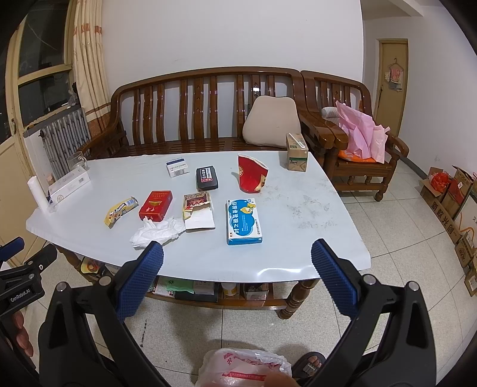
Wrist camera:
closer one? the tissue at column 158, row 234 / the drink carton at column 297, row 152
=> the tissue
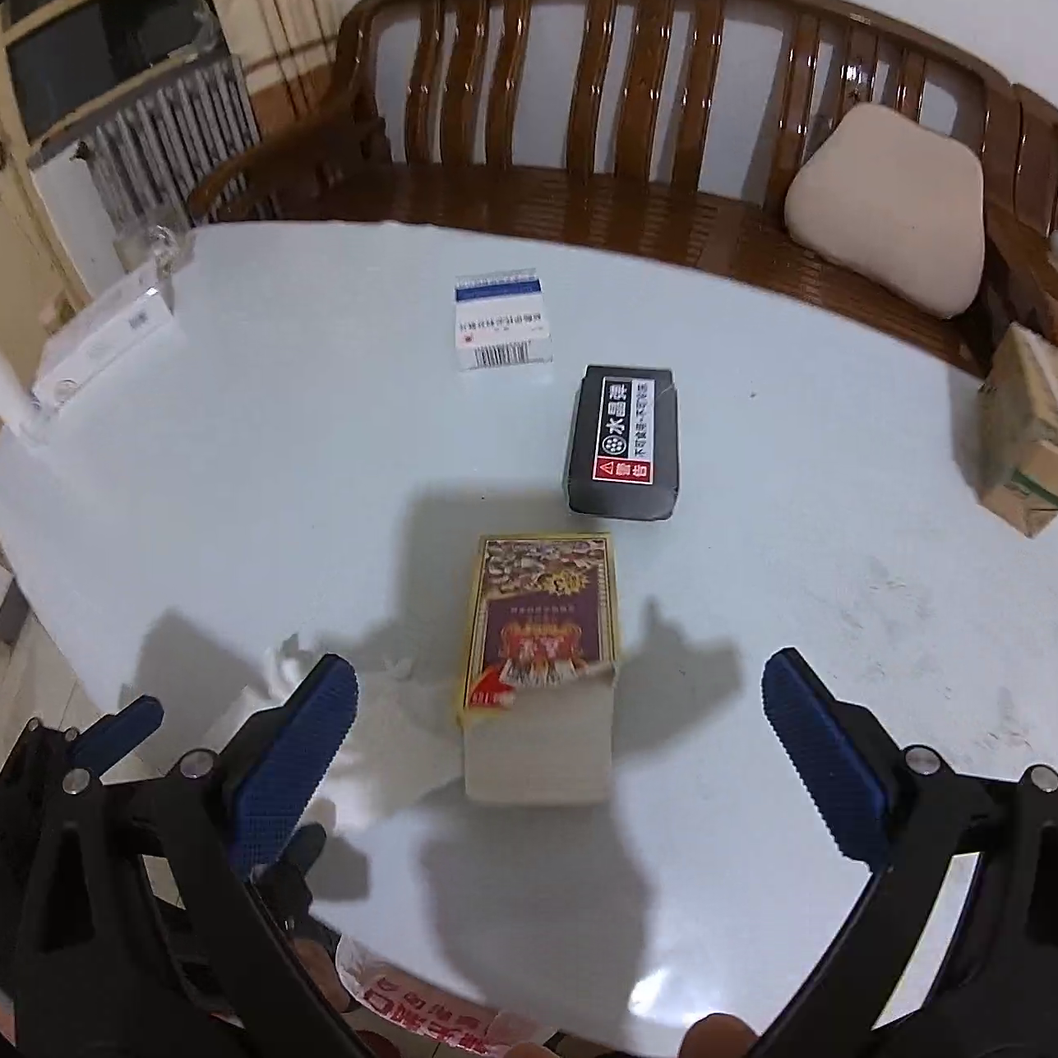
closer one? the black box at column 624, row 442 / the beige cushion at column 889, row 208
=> the black box
